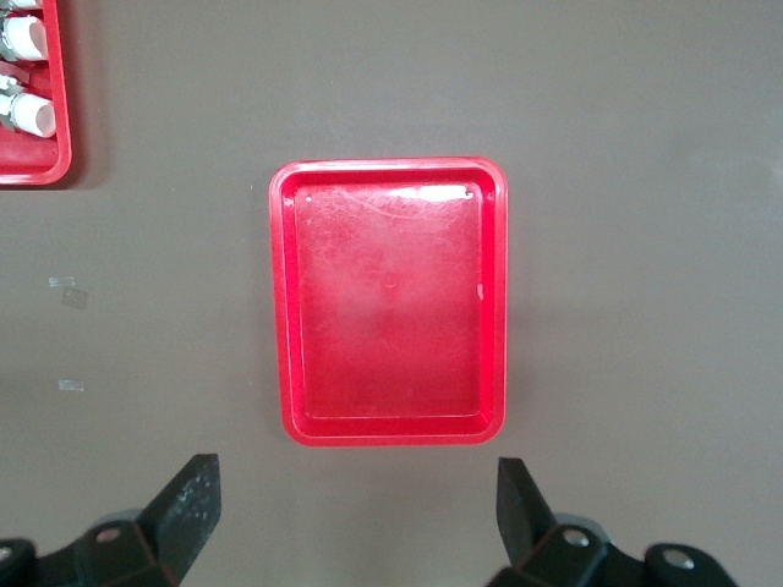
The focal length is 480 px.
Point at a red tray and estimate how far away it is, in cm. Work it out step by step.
Position in the image: (389, 253)
Edges: (387, 160), (392, 444)
Apparent size = √((392 − 387)² + (444 − 160)²) = 284 px
Physical size ≈ 33.2 cm
Depth = focal length × physical size ÷ apparent size = 480 × 33.2 ÷ 284 = 56.1 cm
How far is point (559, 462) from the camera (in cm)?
59.9
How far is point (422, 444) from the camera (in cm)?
57.2
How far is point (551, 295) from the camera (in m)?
0.570
